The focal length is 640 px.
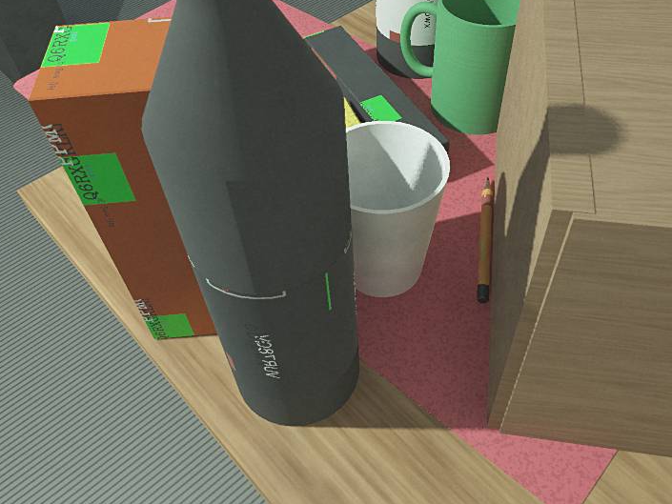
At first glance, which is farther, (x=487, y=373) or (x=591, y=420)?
(x=487, y=373)

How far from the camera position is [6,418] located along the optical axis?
1.42 m

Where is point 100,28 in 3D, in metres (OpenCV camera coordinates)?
(-0.126, -0.120, 0.345)

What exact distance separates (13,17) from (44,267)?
76.6cm

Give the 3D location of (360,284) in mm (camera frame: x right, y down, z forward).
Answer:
(19, 25, 487)

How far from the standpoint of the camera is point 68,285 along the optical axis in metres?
1.64

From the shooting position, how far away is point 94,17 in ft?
7.96

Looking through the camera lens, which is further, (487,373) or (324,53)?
(324,53)

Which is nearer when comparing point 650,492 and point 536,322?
point 536,322

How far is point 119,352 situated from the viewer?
150.2cm

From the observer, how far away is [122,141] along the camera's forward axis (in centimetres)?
33.3

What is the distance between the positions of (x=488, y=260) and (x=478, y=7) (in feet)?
0.83

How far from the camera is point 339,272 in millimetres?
332

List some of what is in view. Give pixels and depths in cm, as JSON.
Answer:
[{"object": "cup", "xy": [387, 183], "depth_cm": 49.0}, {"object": "bottle", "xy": [258, 188], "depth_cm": 25.6}, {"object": "mug", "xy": [468, 49], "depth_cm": 53.6}, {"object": "pen", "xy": [484, 245], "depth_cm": 50.9}]

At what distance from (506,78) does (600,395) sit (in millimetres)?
300

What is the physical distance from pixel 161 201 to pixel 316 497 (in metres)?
0.21

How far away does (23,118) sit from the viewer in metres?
2.07

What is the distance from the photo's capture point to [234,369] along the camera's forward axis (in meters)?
0.40
